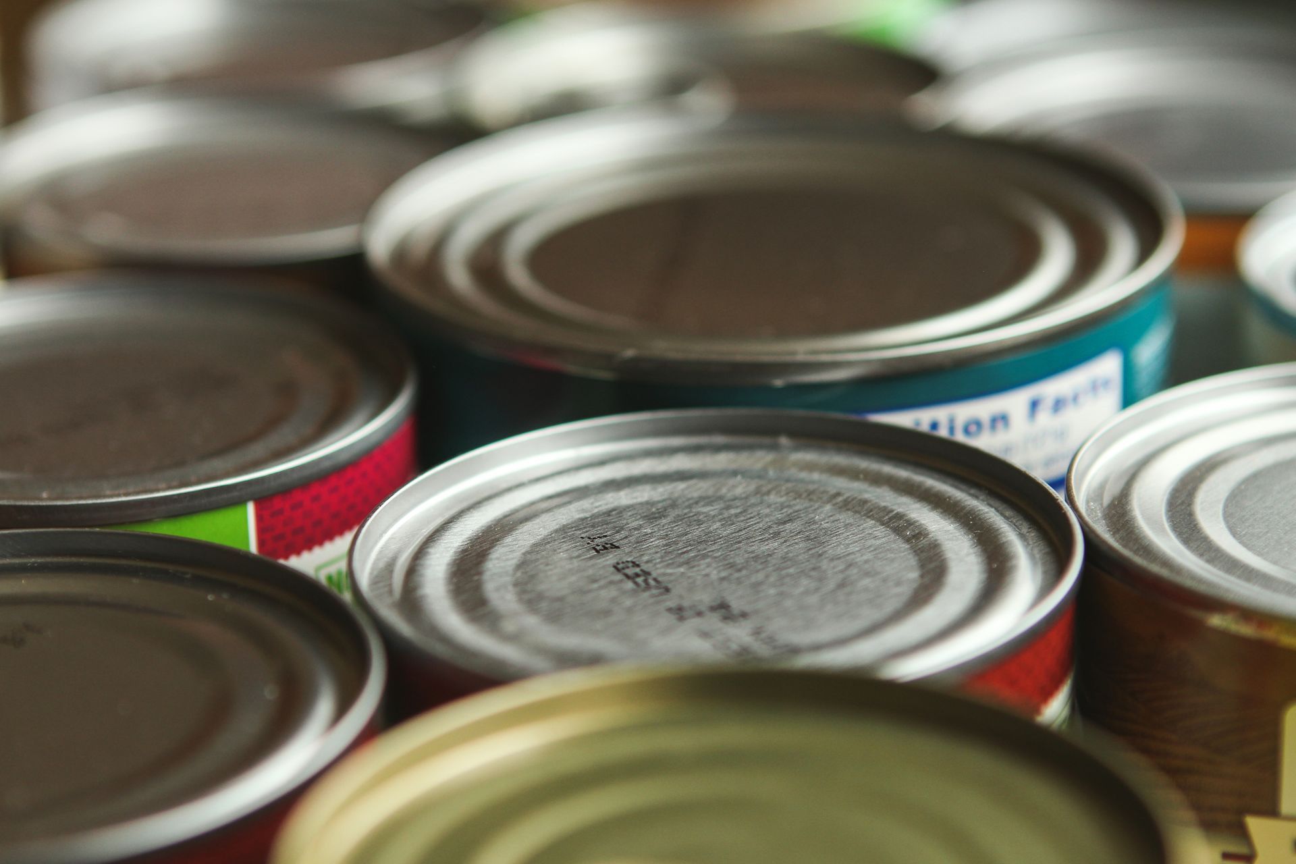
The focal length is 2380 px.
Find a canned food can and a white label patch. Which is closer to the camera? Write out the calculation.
Canned food can: at (781, 280), depth ≈ 30.2 cm
White label patch: at (1031, 416), depth ≈ 27.2 cm
Compare the depths: 27.2 < 30.2
Closer: white label patch
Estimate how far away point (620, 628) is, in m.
0.233
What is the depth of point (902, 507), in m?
0.253
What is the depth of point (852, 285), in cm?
29.8
